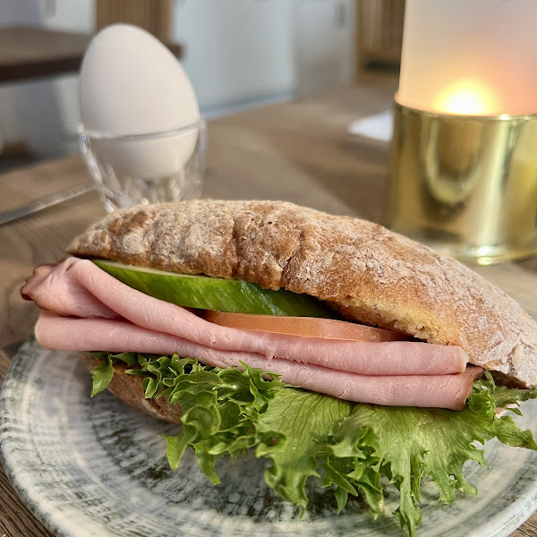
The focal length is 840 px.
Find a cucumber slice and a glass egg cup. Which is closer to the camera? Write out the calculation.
Cucumber slice: at (214, 292), depth ≈ 21.8 cm
Glass egg cup: at (146, 166), depth ≈ 32.2 cm
Comparison: 21.8 < 32.2
Closer to the camera: cucumber slice
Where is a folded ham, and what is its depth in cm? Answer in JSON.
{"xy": [212, 344], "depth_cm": 21.6}
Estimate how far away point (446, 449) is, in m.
0.20
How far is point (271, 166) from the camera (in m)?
0.41
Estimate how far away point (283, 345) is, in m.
0.21
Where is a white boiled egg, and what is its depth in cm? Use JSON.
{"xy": [137, 103], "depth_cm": 31.6}
